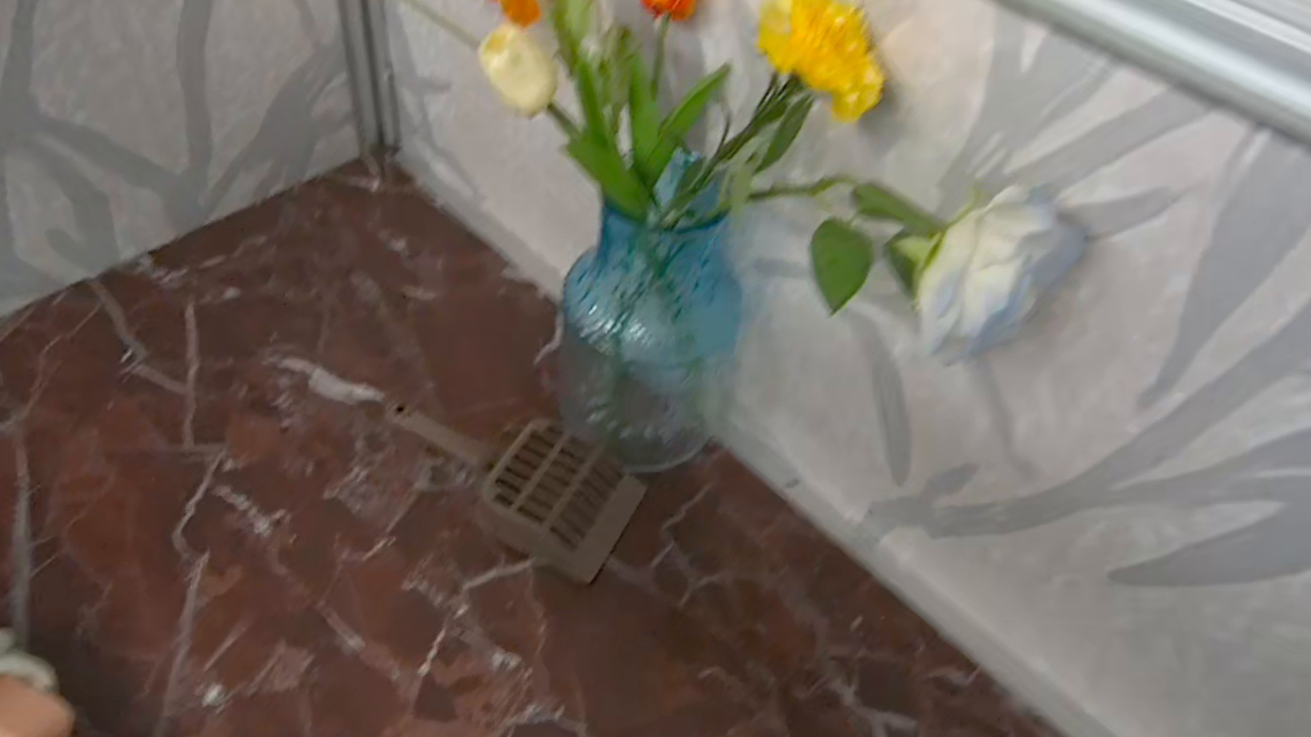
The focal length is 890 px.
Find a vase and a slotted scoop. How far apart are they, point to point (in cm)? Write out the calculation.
Vase: pixel (654, 298), depth ≈ 58.5 cm
Slotted scoop: pixel (557, 497), depth ≈ 60.4 cm
Difference across the image ≈ 14.1 cm
Depth difference = 60.4 − 58.5 = 1.9 cm
Straight-line distance = √(difference across the image² + depth difference²) = √(14.1² + 1.9²) = 14.2 cm
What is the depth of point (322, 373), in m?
0.689
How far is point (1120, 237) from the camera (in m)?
0.435
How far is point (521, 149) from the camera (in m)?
0.766
